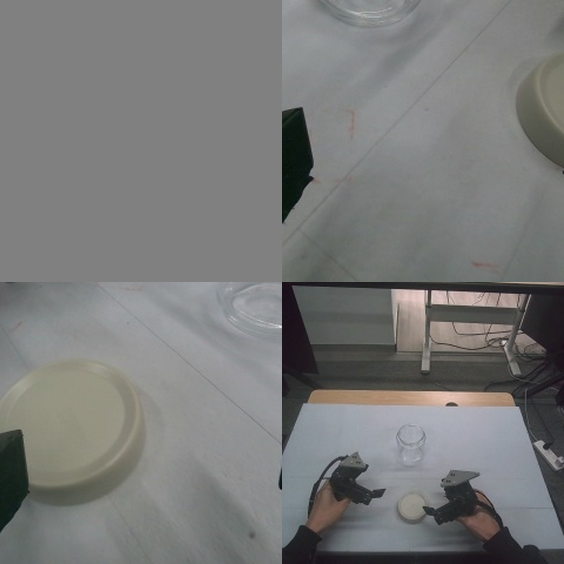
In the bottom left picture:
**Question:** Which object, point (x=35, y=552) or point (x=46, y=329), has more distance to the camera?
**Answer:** Looks like point (x=46, y=329).

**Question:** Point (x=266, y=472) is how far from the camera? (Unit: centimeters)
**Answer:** It's about 13.4cm away.

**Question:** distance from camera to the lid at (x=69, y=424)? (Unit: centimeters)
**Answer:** Depth: 12.9cm.

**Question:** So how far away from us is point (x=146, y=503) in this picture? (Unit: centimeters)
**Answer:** I'd say 12.7cm.

